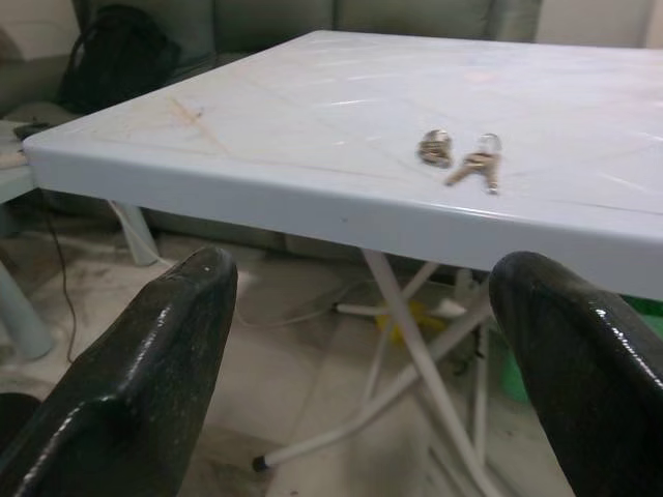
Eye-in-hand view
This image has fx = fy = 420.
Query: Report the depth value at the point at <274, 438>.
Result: Roughly 91.5 centimeters.
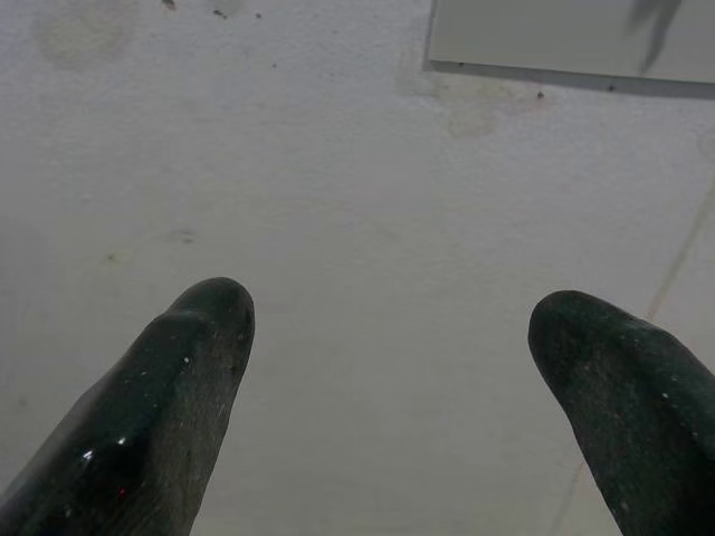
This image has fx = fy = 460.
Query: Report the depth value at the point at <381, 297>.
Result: Roughly 44.3 centimeters.
